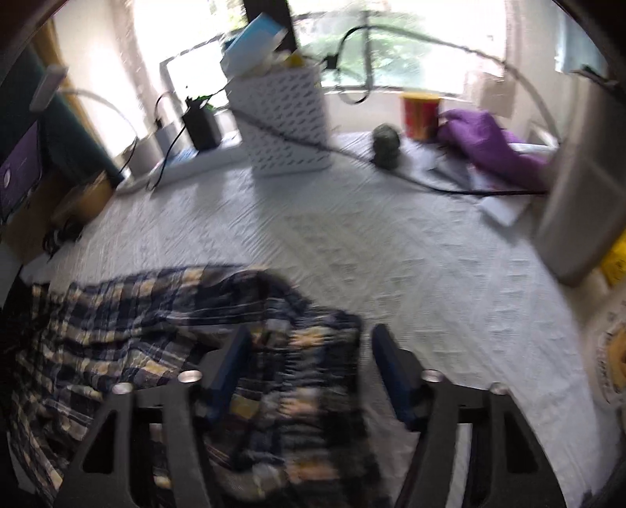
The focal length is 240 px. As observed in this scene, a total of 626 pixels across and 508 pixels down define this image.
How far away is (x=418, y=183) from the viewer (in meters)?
0.20

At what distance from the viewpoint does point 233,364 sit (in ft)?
0.28

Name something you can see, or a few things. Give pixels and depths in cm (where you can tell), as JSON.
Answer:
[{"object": "steel tumbler", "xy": [579, 219]}, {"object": "basket", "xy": [286, 121], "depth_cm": 20.5}, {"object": "purple cloth", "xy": [493, 145], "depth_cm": 15.0}]

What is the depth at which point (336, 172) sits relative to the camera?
0.24 m

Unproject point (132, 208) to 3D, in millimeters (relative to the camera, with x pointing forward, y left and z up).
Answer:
(297, 278, 92)

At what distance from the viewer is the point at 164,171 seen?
30.1 cm

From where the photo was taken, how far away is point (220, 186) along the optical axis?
267mm

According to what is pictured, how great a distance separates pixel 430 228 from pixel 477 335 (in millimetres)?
90

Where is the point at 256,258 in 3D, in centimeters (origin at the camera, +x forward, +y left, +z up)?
(18.3, 4.1, 0.6)

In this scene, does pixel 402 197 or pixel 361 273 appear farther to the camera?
pixel 402 197

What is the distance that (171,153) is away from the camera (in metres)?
0.32

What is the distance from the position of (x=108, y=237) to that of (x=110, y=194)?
0.19 metres

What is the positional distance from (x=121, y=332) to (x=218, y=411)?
14.4 centimetres

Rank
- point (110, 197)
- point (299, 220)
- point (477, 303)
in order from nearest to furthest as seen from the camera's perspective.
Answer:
point (477, 303) < point (299, 220) < point (110, 197)

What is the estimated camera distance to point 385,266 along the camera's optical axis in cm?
15.7

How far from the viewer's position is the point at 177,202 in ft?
0.88

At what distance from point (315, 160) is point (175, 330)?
0.21 metres

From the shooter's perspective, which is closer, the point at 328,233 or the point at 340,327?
the point at 340,327
